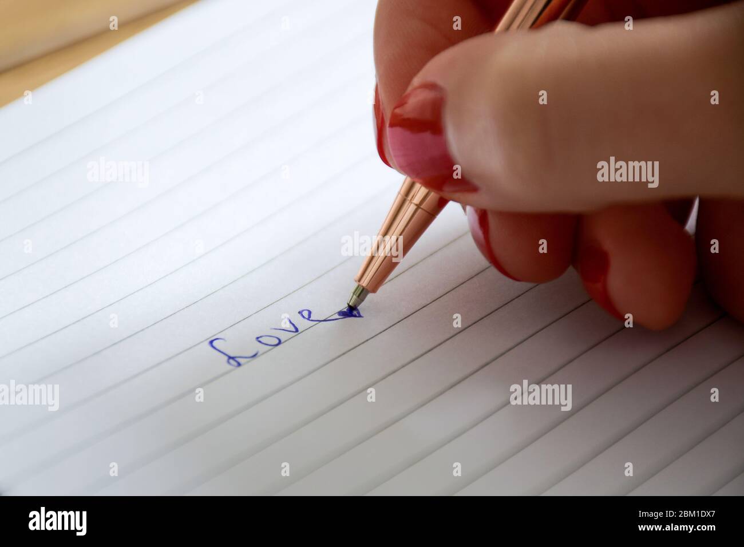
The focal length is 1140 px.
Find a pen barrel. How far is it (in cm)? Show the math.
Location: (399, 232)
Opposite edges: (364, 287), (427, 189)
Apparent size = √((427 − 364)² + (287 − 189)²) = 117 px
Physical size ≈ 2.3 cm
Depth = focal length × physical size / apparent size = 1140 × 2.3 / 117 = 22.4 cm
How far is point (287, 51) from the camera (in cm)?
28.2
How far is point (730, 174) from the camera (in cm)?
18.6
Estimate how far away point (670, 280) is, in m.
0.221
